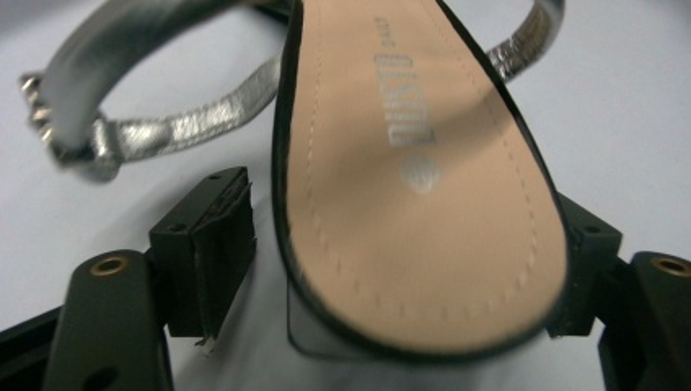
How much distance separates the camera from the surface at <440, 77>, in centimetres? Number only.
7.7
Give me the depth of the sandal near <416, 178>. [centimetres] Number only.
6.3
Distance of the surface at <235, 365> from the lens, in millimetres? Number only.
93
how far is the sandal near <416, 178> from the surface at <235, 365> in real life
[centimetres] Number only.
7.0
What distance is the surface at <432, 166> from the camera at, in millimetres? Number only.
64
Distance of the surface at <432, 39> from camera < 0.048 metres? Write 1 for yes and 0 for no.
0
